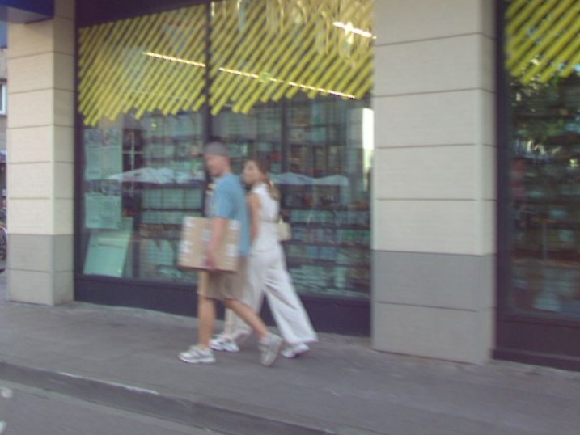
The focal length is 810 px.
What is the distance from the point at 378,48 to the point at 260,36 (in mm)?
1348

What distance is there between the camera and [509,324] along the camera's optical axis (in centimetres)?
688

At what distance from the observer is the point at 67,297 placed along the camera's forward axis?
9339mm

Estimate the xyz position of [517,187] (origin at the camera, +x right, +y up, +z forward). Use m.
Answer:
(1.79, 0.24, 6.95)

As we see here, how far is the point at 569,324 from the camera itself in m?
6.72

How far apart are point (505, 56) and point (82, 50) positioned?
16.1ft

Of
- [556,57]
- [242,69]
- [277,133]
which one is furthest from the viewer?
[277,133]

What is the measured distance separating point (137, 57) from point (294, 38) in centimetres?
193

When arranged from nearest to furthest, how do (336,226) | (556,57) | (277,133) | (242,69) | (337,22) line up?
(556,57) → (337,22) → (242,69) → (336,226) → (277,133)

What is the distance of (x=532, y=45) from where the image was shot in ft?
22.2

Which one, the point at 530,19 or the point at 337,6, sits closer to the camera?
the point at 530,19

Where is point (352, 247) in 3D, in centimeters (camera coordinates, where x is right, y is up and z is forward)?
(59, -29, 844)

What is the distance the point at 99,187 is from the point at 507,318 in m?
5.06

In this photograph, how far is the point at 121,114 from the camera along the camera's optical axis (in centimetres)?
925

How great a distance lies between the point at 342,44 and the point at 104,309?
3861 mm

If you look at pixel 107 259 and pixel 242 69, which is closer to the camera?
pixel 242 69

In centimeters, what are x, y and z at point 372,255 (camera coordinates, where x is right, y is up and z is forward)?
(79, -37, 842)

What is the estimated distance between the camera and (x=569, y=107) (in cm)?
667

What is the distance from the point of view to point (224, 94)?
8.33 metres

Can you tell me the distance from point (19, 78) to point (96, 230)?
2.03 meters

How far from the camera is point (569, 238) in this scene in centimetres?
664

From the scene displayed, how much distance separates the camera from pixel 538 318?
22.4ft

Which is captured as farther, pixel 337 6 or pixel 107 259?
pixel 107 259
